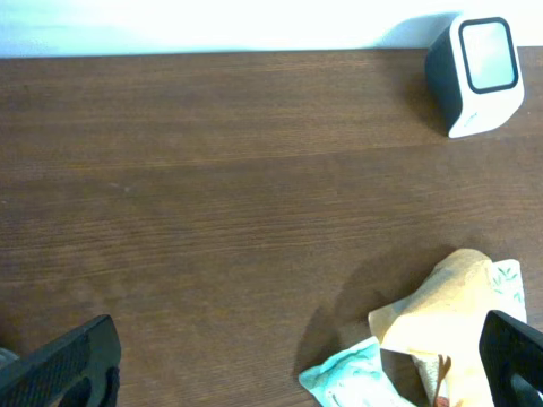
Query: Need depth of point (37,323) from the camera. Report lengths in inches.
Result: 13.7 inches.
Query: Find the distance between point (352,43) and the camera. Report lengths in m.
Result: 0.476 meters.
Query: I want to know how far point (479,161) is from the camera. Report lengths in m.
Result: 0.450 meters.
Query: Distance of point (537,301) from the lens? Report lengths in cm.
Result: 39.7 centimeters.
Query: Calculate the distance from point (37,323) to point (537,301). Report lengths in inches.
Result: 20.5 inches.
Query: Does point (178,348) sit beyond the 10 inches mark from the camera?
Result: Yes.
